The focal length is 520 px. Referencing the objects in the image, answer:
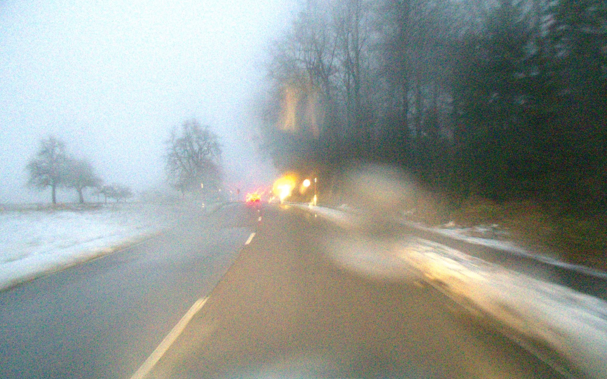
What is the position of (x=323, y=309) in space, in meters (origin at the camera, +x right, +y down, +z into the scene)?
(0.26, 1.50, 6.79)

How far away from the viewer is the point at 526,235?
47.2ft

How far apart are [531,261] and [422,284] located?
13.2ft

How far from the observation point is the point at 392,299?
7515mm

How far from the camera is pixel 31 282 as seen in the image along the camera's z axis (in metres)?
9.58

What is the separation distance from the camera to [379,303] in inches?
281

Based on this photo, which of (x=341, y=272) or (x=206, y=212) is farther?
(x=206, y=212)

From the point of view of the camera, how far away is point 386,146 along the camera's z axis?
48616mm

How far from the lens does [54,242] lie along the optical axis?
56.9 feet

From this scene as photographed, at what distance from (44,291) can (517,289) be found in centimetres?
755

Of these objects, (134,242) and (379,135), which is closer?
(134,242)

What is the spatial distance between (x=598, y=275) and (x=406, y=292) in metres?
4.10

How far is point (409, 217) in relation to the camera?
26581mm

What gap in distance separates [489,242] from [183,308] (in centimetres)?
1059

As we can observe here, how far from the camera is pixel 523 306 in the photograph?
20.9ft

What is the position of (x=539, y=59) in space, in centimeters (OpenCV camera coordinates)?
(839, -439, 1832)

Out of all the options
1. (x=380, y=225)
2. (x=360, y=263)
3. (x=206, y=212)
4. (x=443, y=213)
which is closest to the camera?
(x=360, y=263)

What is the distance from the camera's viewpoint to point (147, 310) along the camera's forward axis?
6.79 m

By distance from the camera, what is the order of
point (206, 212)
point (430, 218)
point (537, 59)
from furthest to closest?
1. point (206, 212)
2. point (430, 218)
3. point (537, 59)

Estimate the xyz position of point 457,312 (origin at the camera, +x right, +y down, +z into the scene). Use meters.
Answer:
(1.93, 1.47, 6.48)

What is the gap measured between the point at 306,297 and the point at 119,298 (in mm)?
2767

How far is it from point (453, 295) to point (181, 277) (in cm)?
475

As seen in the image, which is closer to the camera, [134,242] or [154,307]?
[154,307]
